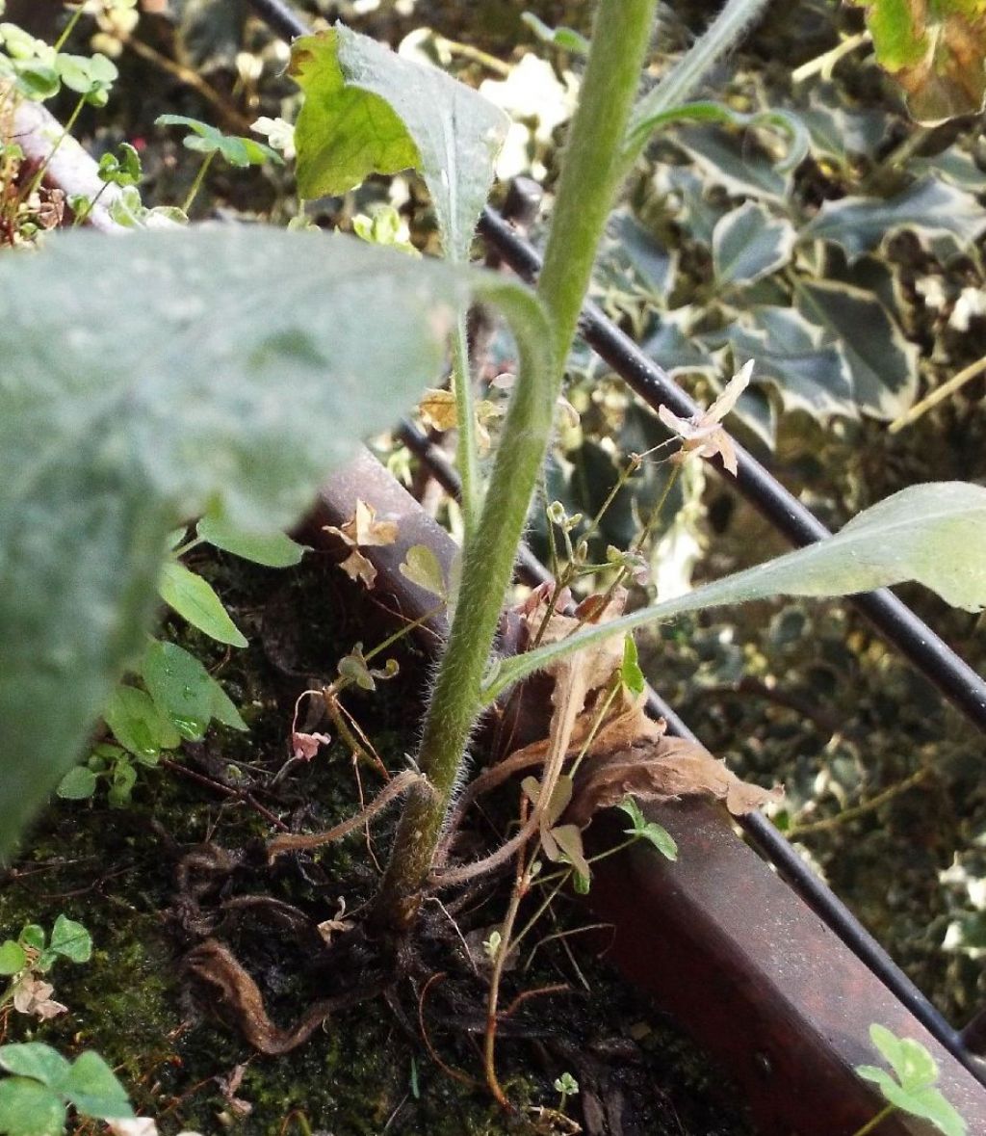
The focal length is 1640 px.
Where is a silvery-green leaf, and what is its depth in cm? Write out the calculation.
Location: (393, 128)
Endpoints: (291, 65), (488, 188)
Size in pixels = sqrt((488 - 291)**2 + (188 - 65)**2) = 232 px
Real size ~ 5.0 cm
Depth = focal length * real size / size in pixels = 1640 * 5.0 / 232 = 35.3 cm
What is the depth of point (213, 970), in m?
0.334
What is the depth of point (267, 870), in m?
0.359
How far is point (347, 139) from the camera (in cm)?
37.1
